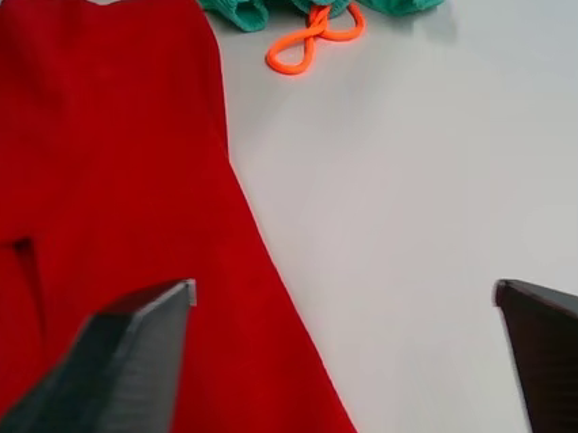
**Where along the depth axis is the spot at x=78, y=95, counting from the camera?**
Roughly 26.0 centimeters

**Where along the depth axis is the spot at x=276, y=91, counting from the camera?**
Roughly 30.7 centimeters

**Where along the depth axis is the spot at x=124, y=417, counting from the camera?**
Roughly 6.6 centimeters

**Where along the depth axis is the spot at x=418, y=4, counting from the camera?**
Roughly 36.9 centimeters

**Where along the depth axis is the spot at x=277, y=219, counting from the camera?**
Roughly 23.8 centimeters

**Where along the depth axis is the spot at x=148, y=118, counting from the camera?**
Roughly 26.1 centimeters

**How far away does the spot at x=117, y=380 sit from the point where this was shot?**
Roughly 6.6 centimeters

